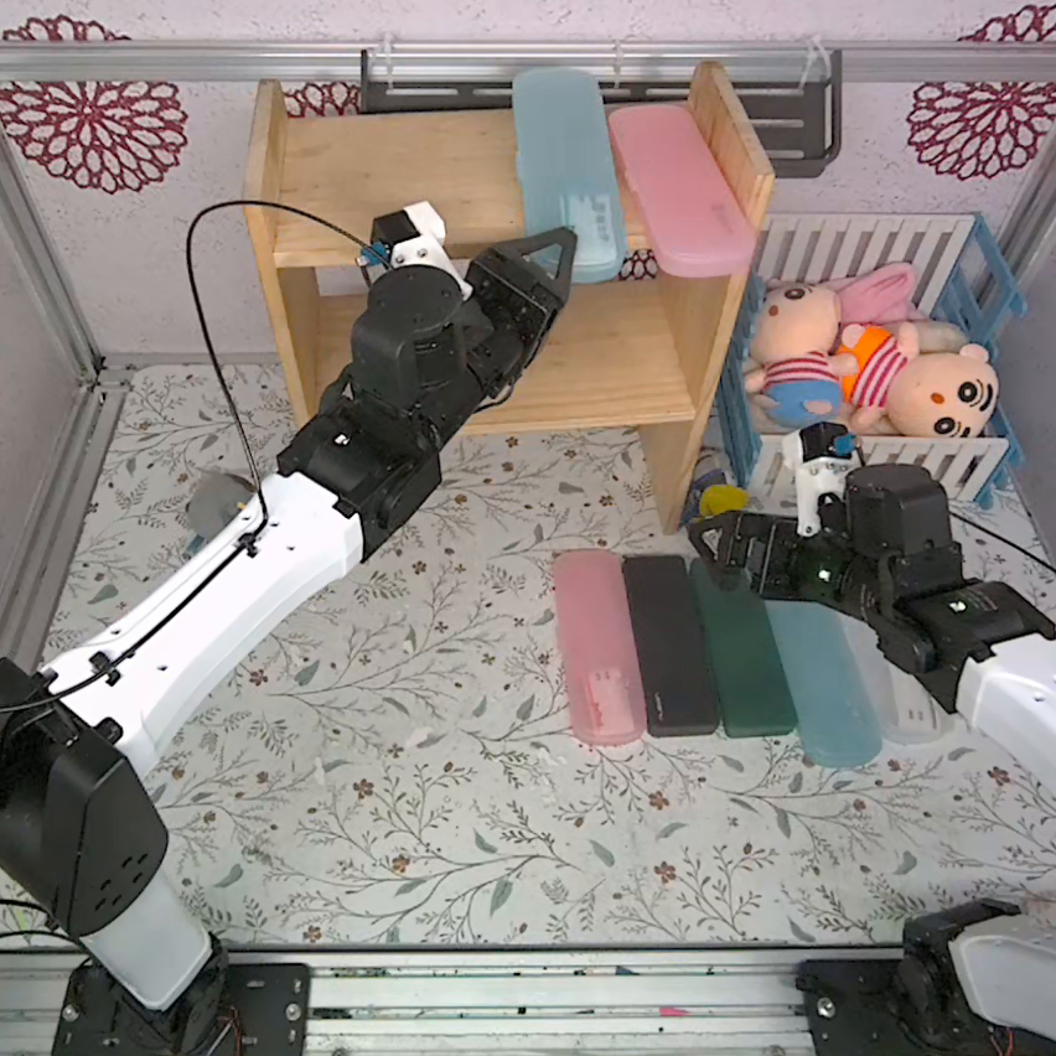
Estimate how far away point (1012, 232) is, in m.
1.124
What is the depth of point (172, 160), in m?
1.057
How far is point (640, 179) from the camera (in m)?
0.756
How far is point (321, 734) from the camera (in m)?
0.908
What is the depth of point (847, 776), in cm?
88.3
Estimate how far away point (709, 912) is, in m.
0.808
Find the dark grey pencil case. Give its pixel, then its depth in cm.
(678, 660), 94.3 cm
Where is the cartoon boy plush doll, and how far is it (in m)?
(888, 382), 1.055 m
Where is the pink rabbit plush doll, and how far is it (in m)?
(797, 378), 1.059 m
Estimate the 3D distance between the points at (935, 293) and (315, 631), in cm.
88.1
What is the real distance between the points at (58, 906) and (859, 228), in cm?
105.6
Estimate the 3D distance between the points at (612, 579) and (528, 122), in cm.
48.9
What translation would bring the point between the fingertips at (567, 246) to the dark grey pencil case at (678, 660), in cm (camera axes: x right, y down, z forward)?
13.6, 37.2, 23.7
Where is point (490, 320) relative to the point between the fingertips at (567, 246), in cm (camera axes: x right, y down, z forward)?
-5.9, 6.7, -7.7
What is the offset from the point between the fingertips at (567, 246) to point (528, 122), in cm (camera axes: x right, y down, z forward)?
-2.4, -13.1, 10.4
